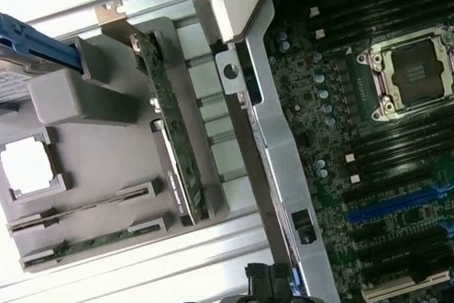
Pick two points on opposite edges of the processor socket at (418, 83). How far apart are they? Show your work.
Physical size ≈ 7.6 cm
Endpoints: (406, 34), (425, 112)
Size in pixels = √((425 - 406)² + (112 - 34)²) = 80 px
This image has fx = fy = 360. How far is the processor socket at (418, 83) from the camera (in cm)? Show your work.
Depth = focal length · physical size / size in pixels = 360 · 7.6 / 80 = 34.2 cm
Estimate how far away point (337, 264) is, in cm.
36.3
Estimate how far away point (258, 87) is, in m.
0.212
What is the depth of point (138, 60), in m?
0.309
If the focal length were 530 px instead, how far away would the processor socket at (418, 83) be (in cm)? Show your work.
Depth = focal length · physical size / size in pixels = 530 · 7.6 / 80 = 50.4 cm
